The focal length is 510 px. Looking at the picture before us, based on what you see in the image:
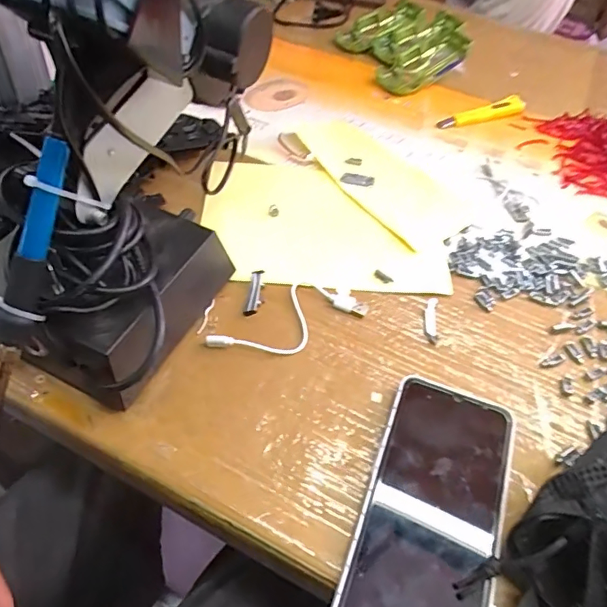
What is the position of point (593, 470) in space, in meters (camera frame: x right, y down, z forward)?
(0.154, 0.089, 0.271)

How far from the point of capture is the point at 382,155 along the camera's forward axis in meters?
0.544

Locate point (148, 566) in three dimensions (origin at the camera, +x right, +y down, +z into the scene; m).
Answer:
(-0.184, 0.311, 0.604)

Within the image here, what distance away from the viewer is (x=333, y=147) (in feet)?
1.789

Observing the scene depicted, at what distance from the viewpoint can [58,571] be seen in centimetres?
46.7

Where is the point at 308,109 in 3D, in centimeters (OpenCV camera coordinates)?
(0.6, -22.7, 59.9)

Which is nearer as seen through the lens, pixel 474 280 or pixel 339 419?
pixel 339 419

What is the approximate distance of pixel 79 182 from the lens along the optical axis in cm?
28.1

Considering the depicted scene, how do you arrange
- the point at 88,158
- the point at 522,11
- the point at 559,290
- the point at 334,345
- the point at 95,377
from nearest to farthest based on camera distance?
1. the point at 88,158
2. the point at 95,377
3. the point at 334,345
4. the point at 559,290
5. the point at 522,11

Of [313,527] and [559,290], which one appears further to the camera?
[559,290]

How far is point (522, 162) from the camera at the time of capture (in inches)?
22.06

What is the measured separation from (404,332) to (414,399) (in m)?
0.065

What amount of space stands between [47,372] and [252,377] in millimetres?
137

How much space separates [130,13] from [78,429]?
0.240 metres

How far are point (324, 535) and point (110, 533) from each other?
322 millimetres

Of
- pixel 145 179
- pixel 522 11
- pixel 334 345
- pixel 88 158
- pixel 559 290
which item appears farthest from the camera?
pixel 522 11

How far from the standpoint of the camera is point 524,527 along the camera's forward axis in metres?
0.273

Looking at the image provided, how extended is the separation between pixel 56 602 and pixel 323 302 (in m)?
0.364

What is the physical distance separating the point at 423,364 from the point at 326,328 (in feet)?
0.250

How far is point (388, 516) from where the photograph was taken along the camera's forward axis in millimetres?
290

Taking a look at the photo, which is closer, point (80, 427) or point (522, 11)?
point (80, 427)

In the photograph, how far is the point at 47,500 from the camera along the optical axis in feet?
1.691

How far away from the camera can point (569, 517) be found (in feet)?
0.867
